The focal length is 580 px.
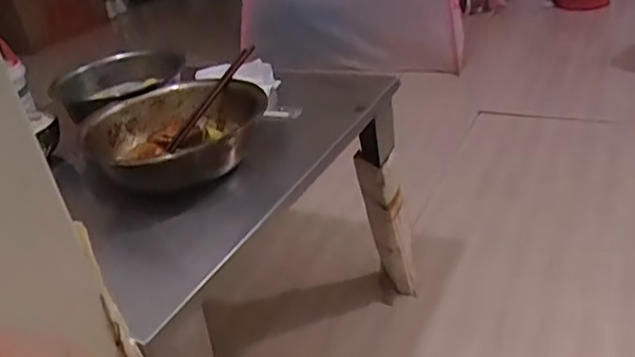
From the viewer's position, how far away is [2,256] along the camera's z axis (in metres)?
0.401

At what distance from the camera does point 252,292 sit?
51.38 inches

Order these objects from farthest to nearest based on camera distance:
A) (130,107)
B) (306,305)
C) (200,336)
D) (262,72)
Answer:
(306,305) > (262,72) > (130,107) > (200,336)

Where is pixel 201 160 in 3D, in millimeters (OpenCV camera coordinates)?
(-141, -21, 709)

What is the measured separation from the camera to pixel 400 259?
1103 millimetres

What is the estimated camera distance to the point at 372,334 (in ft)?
3.565

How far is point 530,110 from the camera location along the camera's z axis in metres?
1.529

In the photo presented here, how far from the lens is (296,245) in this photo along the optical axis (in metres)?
1.282

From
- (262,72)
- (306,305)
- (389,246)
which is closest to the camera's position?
(262,72)

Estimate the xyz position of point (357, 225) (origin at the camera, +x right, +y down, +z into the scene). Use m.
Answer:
(0.089, 0.105, 1.302)

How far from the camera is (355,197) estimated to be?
4.116 feet

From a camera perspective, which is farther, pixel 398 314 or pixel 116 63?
pixel 398 314

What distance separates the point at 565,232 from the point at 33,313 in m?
1.110

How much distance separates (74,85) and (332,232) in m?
0.617

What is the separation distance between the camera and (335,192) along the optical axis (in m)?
1.259

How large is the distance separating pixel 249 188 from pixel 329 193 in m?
0.468

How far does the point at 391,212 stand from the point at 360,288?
8.87 inches

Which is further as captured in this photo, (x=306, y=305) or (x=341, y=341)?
(x=306, y=305)

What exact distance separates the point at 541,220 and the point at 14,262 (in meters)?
1.039

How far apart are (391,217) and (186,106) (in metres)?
0.407

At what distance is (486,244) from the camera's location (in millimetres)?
1182

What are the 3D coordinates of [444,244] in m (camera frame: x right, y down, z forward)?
(0.252, 0.131, 1.154)
